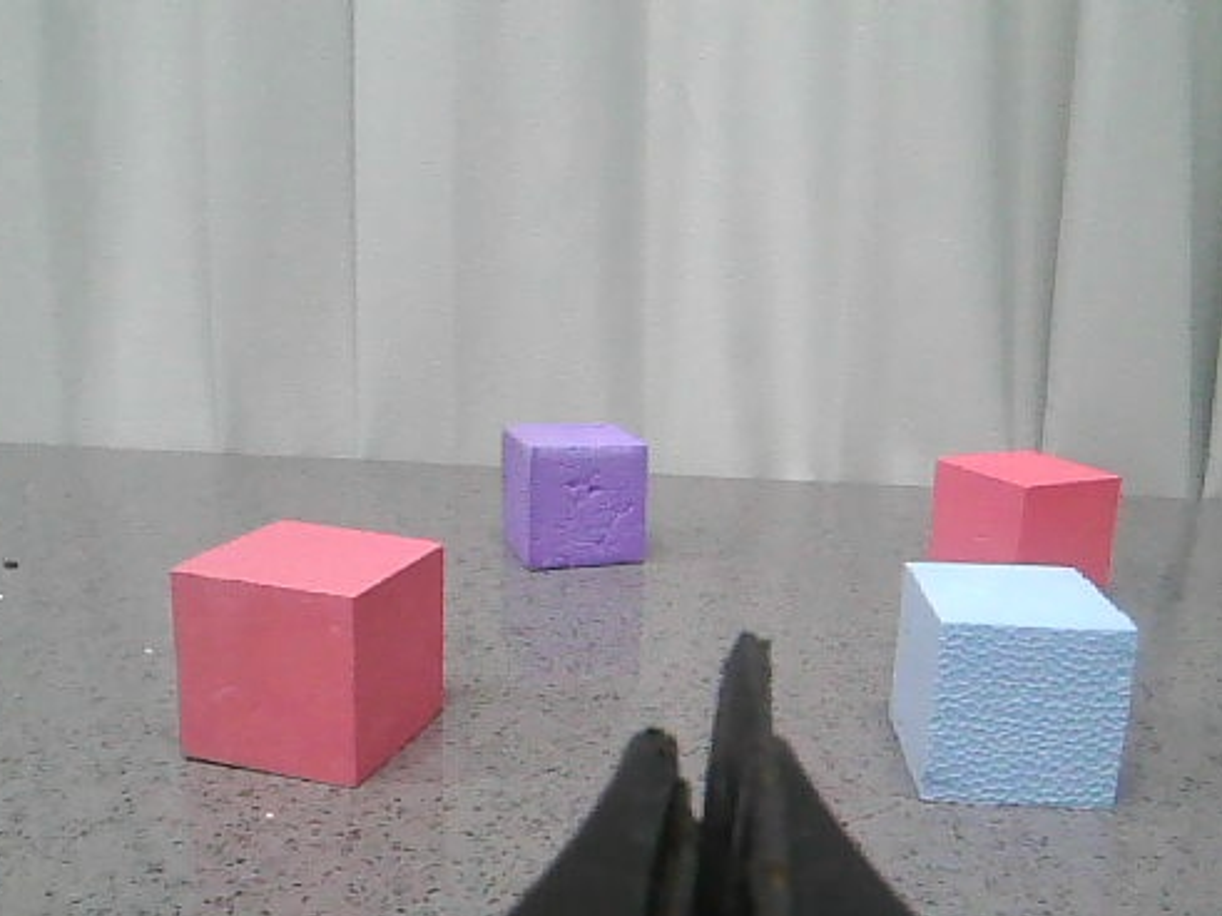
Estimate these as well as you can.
5 cm of clearance, enough for the resting block at [1014, 653]? (yes/no)
=> no
Guess how far the resting block at [1014, 653] is from the lens. [centimeters]
=> 36.3 cm
How far away from the viewer does the red cube at [1009, 509] sit, in centimeters?
=> 54.3 cm
